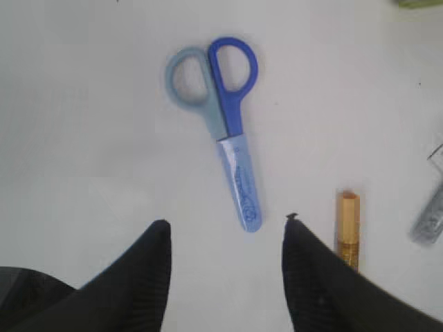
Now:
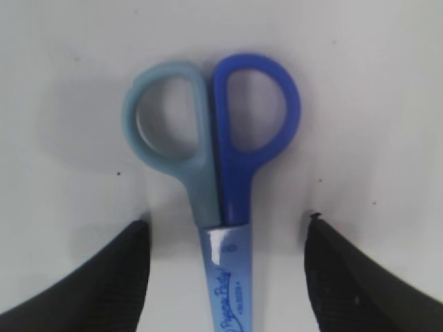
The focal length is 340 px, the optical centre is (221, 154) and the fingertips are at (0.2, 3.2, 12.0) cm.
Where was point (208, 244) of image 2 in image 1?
[222, 150]
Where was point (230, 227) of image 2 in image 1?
[234, 136]
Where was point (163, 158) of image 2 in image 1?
[189, 103]
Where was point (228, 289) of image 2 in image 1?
[240, 177]
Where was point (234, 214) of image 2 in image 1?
[234, 129]
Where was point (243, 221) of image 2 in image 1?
[240, 132]
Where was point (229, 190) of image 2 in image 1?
[228, 114]
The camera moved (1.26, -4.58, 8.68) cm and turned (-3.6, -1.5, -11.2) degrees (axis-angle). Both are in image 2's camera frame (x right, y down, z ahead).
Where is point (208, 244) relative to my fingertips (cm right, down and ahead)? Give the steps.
Match in image 1: (222, 150)
Lens distortion: small
Without the rotation = (222, 150) rotated by (3.6, 1.5, 11.2) degrees = (234, 130)
Disparity in y = 130 - 244 = -114 px
Pixels from centre = 130 - 154 = -24 px
Depth = (focal length × move down - pixels from centre × move ahead) / disparity = (340 × (-4.58) - (-24) × 8.68) / (-114) = (-1557.2 - (-208.32)) / (-114) = -1348.88 / (-114) = 11.8 cm
Right of the camera = (x - centre x) × depth / focal length = (208 - 221) × 11.8 / 340 = -0.5 cm
Down from the camera = (y - centre y) × depth / focal length = (244 - 154) × 11.8 / 340 = 3.1 cm
Offset = (right, down, depth) - fingertips = (-0.5, 3.1, 11.8) - (0.2, 3.2, 12.0) = (-0.7, -0.1, -0.2) cm
Would the fingertips close on that exact spot? yes
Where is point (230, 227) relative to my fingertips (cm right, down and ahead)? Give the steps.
Match in image 1: (234, 136)
Lens distortion: small
Without the rotation = (234, 136) rotated by (3.6, 1.5, 11.2) degrees = (248, 118)
Disparity in y = 118 - 227 = -109 px
Pixels from centre = 118 - 154 = -36 px
Depth = (focal length × move down - pixels from centre × move ahead) / disparity = (340 × (-4.58) - (-36) × 8.68) / (-109) = (-1557.2 - (-312.48)) / (-109) = -1244.72 / (-109) = 11.4 cm
Right of the camera = (x - centre x) × depth / focal length = (230 - 221) × 11.4 / 340 = 0.3 cm
Down from the camera = (y - centre y) × depth / focal length = (227 - 154) × 11.4 / 340 = 2.4 cm
Offset = (right, down, depth) - fingertips = (0.3, 2.4, 11.4) - (0.2, 3.2, 12.0) = (0.1, -0.8, -0.6) cm
Would the fingertips close on that exact spot? yes
